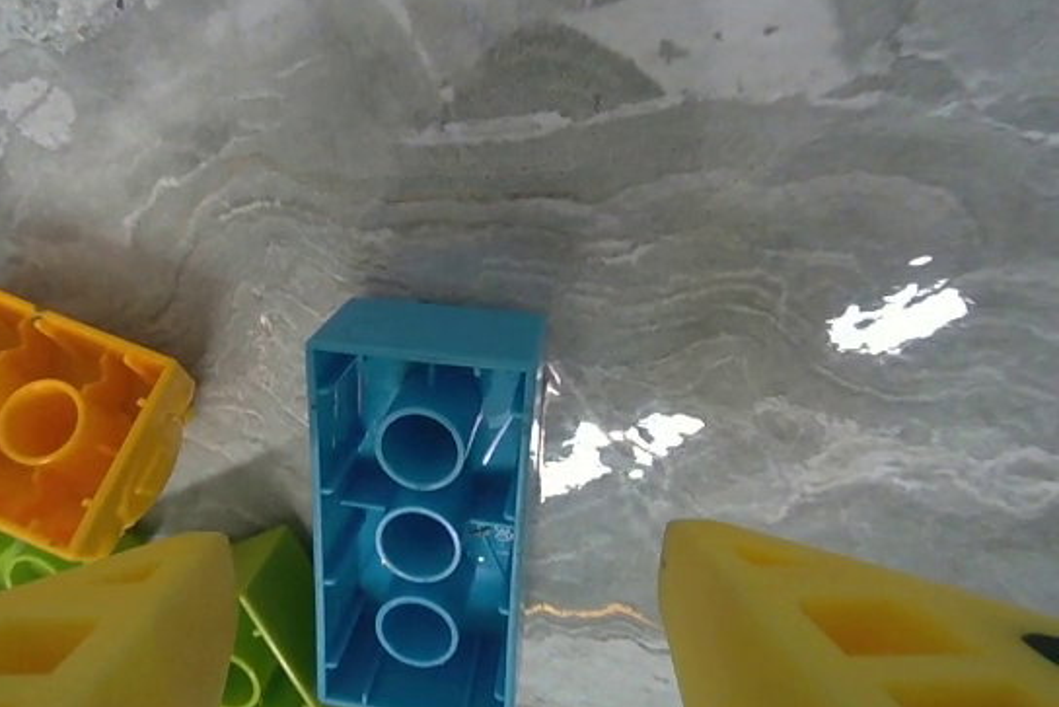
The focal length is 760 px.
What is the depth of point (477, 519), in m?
0.113
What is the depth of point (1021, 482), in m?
0.113
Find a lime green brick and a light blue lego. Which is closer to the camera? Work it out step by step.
Lime green brick: at (269, 692), depth ≈ 13.4 cm
Light blue lego: at (425, 394), depth ≈ 11.0 cm
Comparison: 11.0 < 13.4
Closer to the camera: light blue lego
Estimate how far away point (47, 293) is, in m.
0.139
